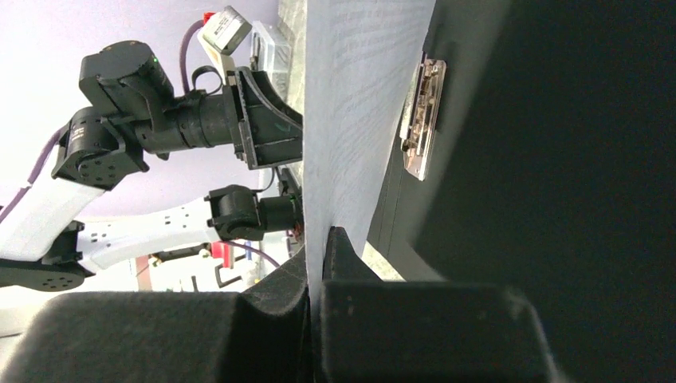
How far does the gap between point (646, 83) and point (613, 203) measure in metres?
0.057

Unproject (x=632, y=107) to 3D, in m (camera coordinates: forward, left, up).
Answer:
(0.162, -0.136, 0.039)

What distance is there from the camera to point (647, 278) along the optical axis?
0.530 feet

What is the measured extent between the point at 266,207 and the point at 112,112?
28.9 cm

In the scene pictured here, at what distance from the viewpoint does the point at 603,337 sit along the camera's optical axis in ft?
0.595

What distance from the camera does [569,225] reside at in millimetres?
192

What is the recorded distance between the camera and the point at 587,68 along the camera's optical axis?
0.178 m

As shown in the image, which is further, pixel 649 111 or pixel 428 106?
pixel 428 106

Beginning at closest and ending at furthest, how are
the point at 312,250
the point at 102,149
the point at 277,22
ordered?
the point at 312,250 → the point at 102,149 → the point at 277,22

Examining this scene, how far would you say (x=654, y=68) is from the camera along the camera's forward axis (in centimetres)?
15.3

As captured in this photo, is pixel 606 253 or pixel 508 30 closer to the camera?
pixel 606 253

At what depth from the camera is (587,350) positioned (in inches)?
7.45

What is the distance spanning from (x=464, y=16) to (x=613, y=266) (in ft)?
0.616

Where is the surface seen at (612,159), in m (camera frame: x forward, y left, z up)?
(0.171, -0.134, 0.015)

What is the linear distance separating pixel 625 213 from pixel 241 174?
83.2 cm

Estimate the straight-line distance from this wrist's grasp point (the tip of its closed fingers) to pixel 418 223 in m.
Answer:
0.184

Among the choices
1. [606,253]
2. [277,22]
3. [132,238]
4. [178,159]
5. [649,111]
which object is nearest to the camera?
[649,111]

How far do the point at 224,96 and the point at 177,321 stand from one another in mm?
359

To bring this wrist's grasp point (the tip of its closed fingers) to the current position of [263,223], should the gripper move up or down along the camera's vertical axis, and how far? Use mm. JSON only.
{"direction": "down", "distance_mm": 38}

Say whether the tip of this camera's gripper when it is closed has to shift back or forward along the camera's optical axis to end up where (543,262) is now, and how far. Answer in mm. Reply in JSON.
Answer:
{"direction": "forward", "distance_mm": 60}

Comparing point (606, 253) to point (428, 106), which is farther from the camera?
point (428, 106)

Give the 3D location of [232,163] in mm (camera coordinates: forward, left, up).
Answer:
(865, 280, 67)

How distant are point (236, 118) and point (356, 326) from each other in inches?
14.19

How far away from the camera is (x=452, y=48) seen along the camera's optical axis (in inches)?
10.33

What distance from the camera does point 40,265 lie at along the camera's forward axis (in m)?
0.475

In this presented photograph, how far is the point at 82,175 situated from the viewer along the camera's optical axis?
380 mm

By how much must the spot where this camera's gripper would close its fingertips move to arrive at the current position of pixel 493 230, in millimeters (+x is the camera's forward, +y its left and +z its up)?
(92, -110, -10)
